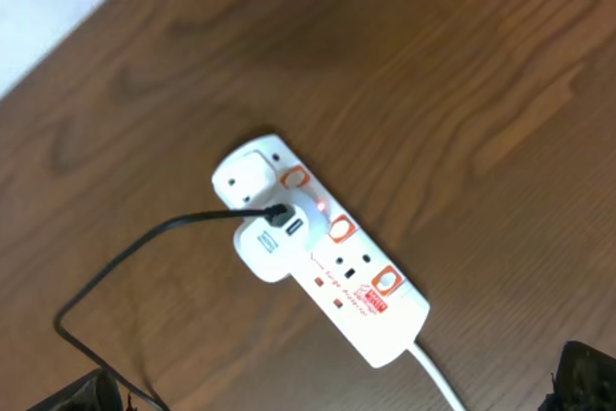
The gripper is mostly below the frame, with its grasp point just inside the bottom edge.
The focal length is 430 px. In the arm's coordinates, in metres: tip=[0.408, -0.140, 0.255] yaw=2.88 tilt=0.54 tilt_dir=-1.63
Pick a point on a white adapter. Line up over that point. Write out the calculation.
White adapter: at (314, 245)
Where the gripper would land: (362, 313)
Gap right in the picture: about -0.037 m
Gap up in the picture: about 0.052 m
Picture right, in the arm's axes = (cos(yaw), sin(yaw)) = (cos(2.88), sin(2.88)) = (-0.966, 0.259)
Picture up, in the arm's axes = (-sin(yaw), cos(yaw)) = (-0.259, -0.966)
Move = gap right * picture right + gap up * picture up = -0.037 * (-0.966, 0.259) + 0.052 * (-0.259, -0.966) = (0.022, -0.060) m
Target = tip + move = (0.408, -0.140) + (0.022, -0.060) = (0.430, -0.200) m
Distance to move = sqrt(0.022^2 + (-0.060)^2) = 0.064 m
Lined up already (within 0.02 m)? 0.064 >= 0.02, so no
